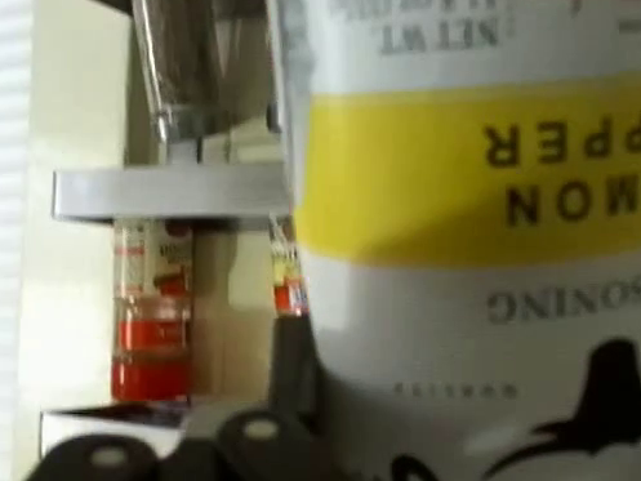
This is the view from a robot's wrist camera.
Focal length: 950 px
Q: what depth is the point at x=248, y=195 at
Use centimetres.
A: 44.8 centimetres
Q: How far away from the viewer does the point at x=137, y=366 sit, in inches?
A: 20.8 inches
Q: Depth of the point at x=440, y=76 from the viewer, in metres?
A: 0.121 metres
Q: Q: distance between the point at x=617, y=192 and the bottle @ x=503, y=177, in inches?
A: 0.6 inches
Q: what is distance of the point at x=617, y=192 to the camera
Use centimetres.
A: 12.5 centimetres
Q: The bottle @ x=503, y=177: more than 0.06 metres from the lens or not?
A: yes
